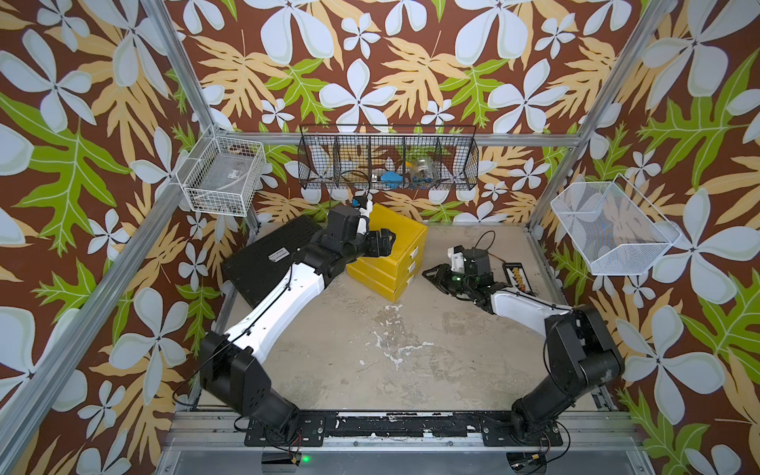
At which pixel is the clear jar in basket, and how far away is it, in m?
(424, 173), 0.995 m
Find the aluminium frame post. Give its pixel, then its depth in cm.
(626, 67), 78.1 cm
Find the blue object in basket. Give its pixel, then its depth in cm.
(392, 180), 95.7 cm
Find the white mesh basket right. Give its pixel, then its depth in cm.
(617, 231), 81.9 cm
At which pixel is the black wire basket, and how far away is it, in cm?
(344, 156), 99.2 cm
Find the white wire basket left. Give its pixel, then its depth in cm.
(221, 175), 87.1 cm
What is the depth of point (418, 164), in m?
0.934
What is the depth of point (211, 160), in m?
0.899
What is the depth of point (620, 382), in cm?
80.8
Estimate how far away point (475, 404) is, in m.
0.803
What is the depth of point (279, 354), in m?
0.894
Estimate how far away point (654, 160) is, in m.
0.716
